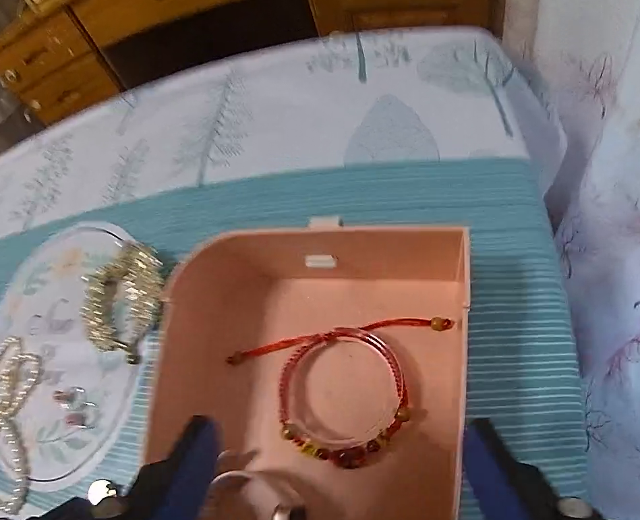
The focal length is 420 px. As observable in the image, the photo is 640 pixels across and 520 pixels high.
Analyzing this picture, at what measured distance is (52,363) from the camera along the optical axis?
244 mm

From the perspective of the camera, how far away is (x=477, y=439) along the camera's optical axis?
3.78 inches

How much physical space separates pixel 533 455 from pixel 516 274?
0.302 feet

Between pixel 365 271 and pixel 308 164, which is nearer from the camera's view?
pixel 365 271

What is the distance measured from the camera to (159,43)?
77.8 centimetres

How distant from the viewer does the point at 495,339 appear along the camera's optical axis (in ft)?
0.603

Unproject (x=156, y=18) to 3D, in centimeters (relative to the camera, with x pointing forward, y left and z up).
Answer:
(71.9, 34.5, 52.2)

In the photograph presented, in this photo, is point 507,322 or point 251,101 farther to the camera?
point 251,101

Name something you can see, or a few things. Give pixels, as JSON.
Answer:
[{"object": "pearl string", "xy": [5, 419]}, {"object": "pink tray", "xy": [450, 291]}, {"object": "gold leaf bracelet", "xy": [119, 303]}]

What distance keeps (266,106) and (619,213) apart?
339 millimetres

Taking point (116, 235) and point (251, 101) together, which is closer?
point (116, 235)

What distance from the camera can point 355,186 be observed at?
0.248 meters

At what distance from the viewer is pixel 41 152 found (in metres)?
0.395

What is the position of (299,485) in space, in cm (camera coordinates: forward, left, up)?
(17.1, 1.0, -10.3)

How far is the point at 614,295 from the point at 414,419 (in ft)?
1.217

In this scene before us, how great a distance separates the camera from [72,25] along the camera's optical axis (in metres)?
0.707

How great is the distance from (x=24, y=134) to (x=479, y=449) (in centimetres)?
139.3

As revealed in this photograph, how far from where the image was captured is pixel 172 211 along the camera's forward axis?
0.907 ft
